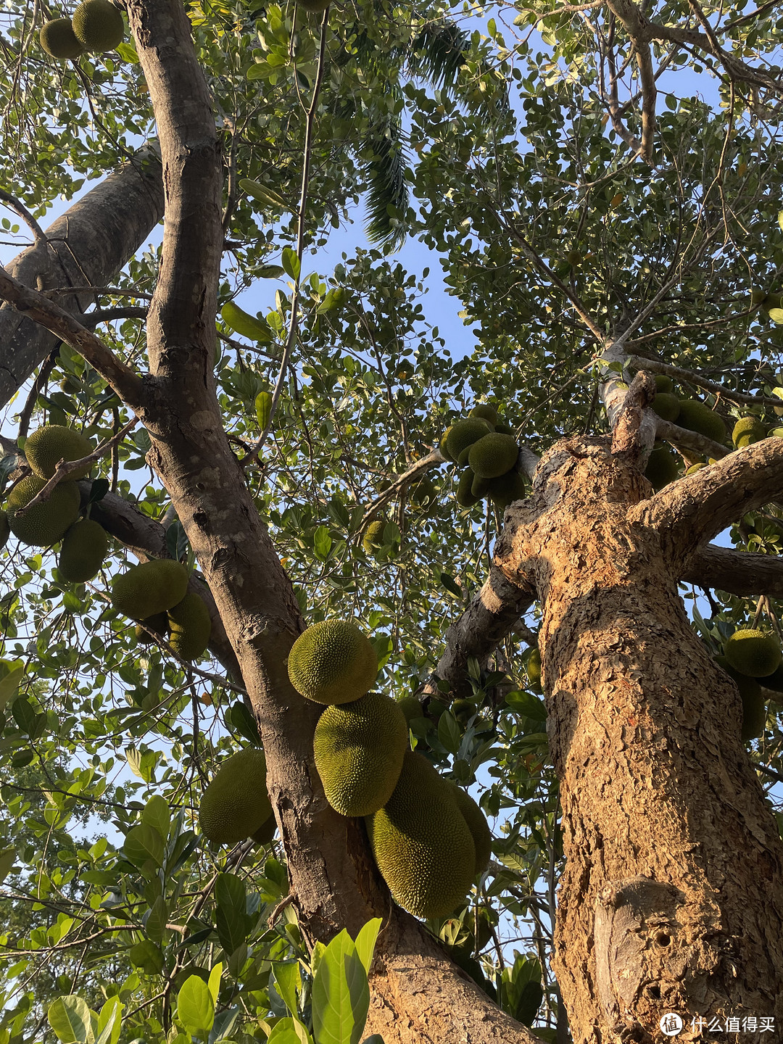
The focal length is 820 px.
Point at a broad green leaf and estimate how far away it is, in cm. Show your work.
Pixel: (196, 1005)
Opposite edges: (191, 975), (199, 1032)
Apparent size = √((199 - 191)² + (1032 - 975)²) = 58 px
Real size ≈ 10.1 cm
Depth = focal length · real size / apparent size = 820 · 10.1 / 58 = 142.8 cm
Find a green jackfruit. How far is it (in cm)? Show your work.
Pixel: (423, 842)
Opposite edges: (408, 751), (436, 916)
Apparent size = √((436 - 408)² + (916 - 751)²) = 167 px
Real size ≈ 38.6 cm
Depth = focal length · real size / apparent size = 820 · 38.6 / 167 = 189.5 cm
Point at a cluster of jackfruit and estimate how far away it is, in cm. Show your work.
Pixel: (483, 458)
Opposite edges: (470, 412), (501, 512)
Apparent size = √((501 - 470)² + (512 - 412)²) = 105 px
Real size ≈ 45.5 cm
Depth = focal length · real size / apparent size = 820 · 45.5 / 105 = 355.3 cm
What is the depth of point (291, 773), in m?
1.90
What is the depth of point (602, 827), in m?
1.56
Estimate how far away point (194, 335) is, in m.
2.30
